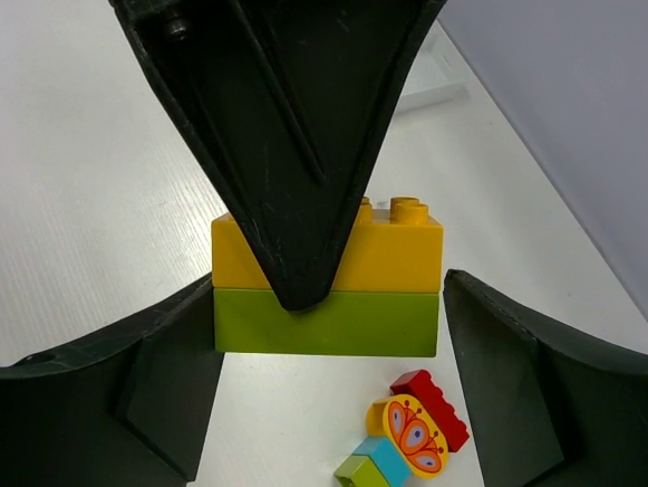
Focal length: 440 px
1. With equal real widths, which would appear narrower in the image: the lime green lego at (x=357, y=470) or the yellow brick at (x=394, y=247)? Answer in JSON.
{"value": "the lime green lego"}
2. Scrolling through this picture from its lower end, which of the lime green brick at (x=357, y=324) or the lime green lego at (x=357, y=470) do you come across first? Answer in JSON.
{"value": "the lime green lego"}
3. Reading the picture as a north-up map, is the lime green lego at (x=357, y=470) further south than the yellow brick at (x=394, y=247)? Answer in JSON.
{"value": "yes"}
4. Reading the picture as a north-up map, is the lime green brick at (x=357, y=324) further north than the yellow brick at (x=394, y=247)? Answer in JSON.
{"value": "no"}
